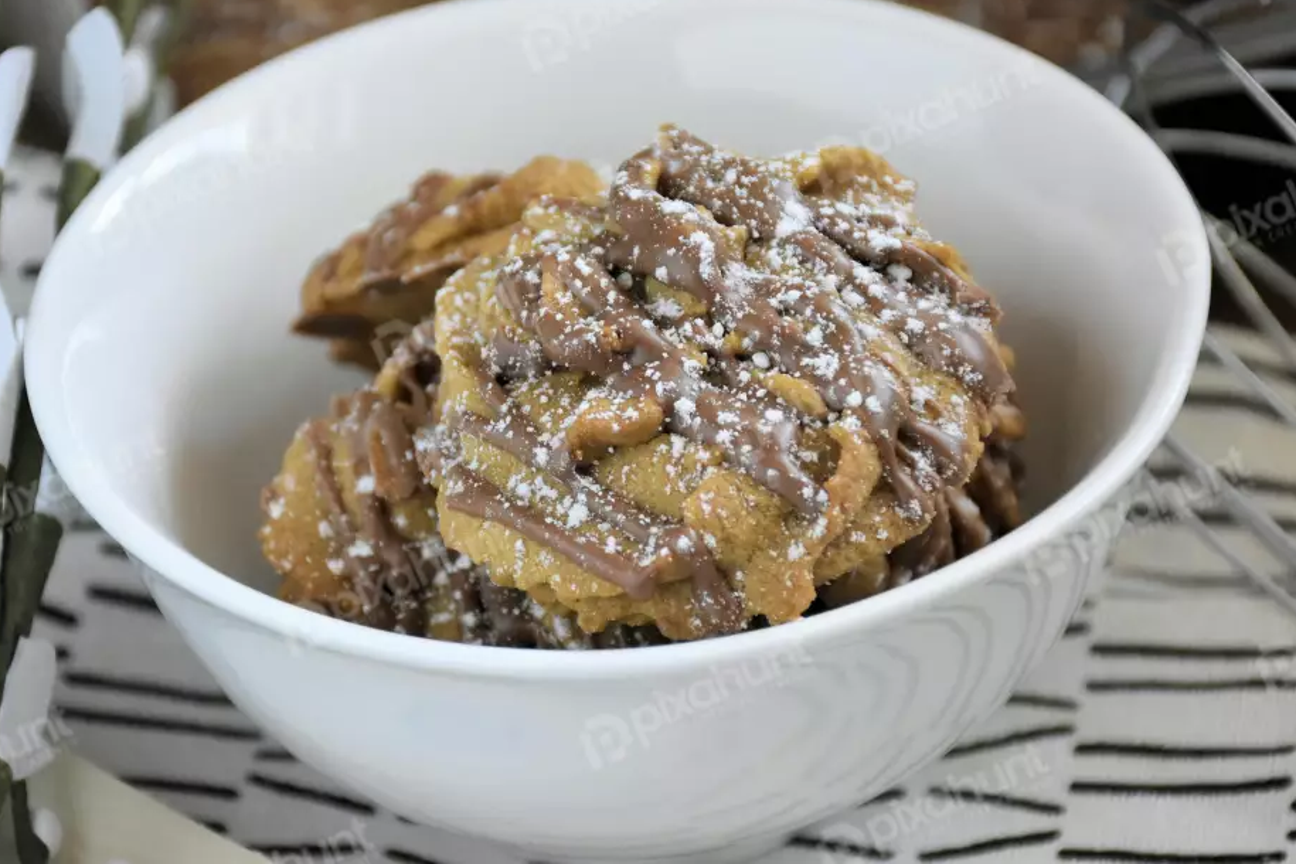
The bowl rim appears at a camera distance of 267 millimeters.
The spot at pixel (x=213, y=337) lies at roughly 352 millimeters from the camera.
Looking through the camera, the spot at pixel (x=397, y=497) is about 309 millimeters away.
